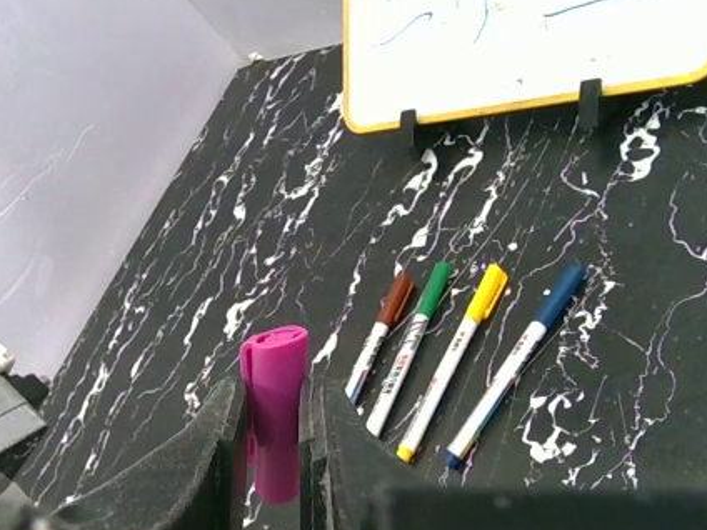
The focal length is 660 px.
lens-to-spot at x=325, y=110 distance: 69.5 cm
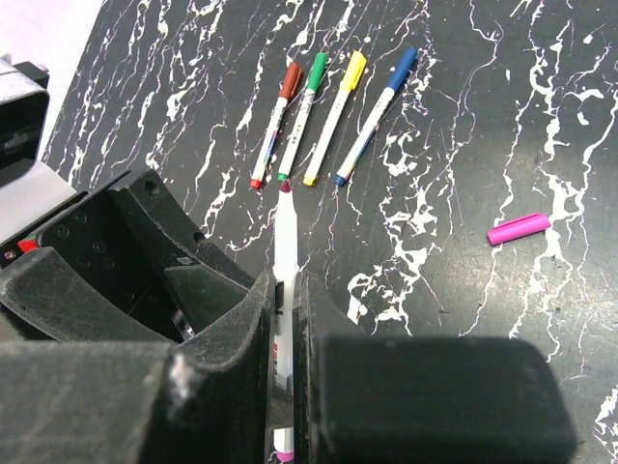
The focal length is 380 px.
lens-to-spot at x=562, y=84 distance: 29.6 cm
